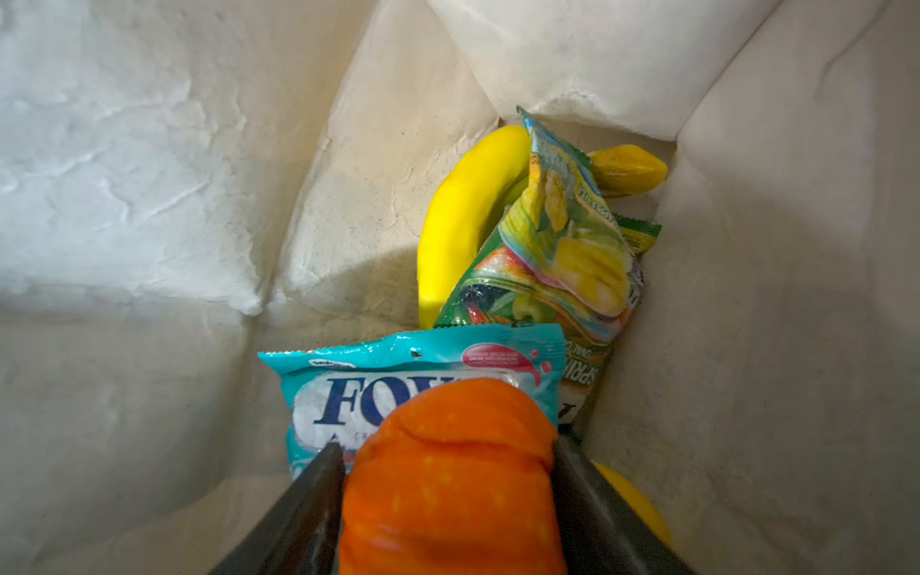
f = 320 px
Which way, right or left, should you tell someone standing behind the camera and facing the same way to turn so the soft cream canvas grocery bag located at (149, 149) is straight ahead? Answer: left
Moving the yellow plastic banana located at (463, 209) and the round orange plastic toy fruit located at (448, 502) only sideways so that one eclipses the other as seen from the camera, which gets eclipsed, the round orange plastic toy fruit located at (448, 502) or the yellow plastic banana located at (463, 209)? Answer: the yellow plastic banana
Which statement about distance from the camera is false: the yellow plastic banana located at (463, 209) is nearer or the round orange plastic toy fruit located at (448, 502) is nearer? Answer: the yellow plastic banana is nearer
